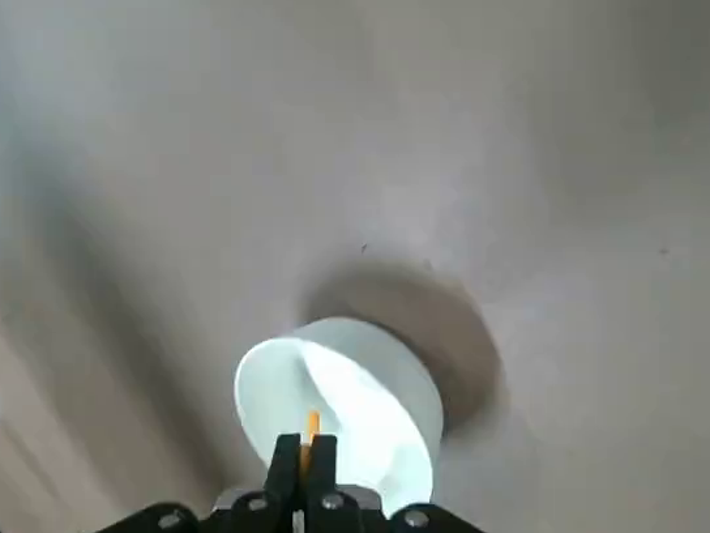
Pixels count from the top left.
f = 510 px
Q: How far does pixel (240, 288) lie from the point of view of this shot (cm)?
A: 30.9 cm
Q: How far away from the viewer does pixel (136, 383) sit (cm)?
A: 43.1 cm
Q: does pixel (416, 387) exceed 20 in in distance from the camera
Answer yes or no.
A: no
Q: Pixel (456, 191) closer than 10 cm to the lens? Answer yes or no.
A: no
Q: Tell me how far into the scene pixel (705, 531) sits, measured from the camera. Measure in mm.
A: 221 mm
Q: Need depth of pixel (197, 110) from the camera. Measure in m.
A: 0.268 m
